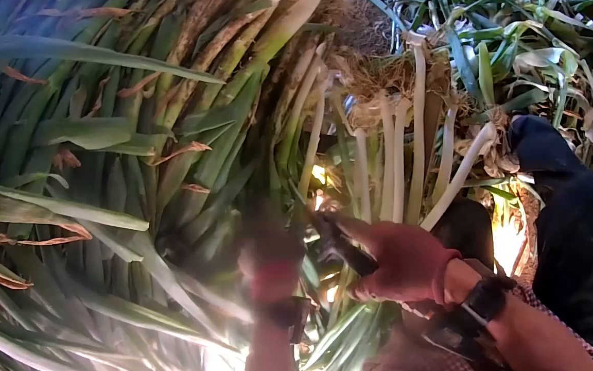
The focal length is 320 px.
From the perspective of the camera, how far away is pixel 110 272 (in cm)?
35.8

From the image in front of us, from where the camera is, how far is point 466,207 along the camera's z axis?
41.4 cm

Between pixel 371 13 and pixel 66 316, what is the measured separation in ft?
3.529

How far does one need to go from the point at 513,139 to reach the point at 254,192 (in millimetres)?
559

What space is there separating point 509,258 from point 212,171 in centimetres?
71.1

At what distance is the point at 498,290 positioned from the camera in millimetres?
244

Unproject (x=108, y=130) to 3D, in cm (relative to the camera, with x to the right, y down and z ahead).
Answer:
(-21.6, -7.2, 31.6)

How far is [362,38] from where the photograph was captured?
0.896 metres

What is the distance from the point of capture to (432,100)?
506 millimetres

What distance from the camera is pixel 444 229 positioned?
16.59 inches

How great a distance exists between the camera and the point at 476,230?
0.412 meters

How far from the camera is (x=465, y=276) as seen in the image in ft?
0.907

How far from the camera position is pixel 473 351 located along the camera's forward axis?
0.255 m

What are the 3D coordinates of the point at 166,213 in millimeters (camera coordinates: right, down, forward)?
(-197, 38, 449)

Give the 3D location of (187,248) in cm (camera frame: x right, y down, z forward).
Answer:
(-16.7, 9.1, 45.4)

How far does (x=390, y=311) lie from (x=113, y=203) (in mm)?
447
